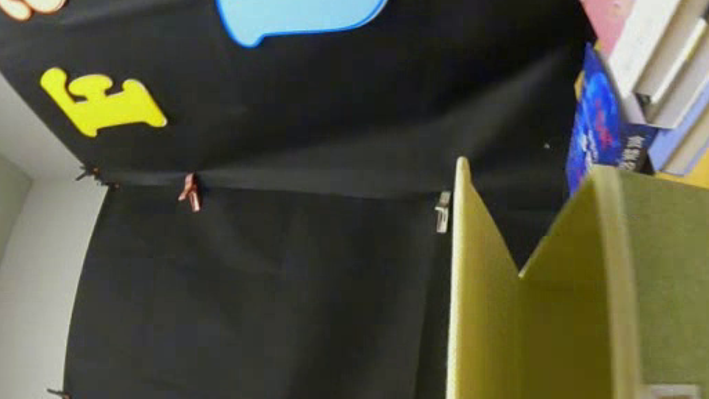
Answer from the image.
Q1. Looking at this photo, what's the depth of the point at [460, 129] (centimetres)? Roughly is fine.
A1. 98 centimetres.

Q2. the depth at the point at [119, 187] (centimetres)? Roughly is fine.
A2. 151 centimetres.

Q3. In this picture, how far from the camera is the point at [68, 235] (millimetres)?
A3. 1504 millimetres.

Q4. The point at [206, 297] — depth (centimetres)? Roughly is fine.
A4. 118 centimetres.

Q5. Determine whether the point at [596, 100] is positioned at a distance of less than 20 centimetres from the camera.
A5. No.

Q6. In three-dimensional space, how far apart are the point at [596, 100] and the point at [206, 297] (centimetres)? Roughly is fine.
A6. 108 centimetres.

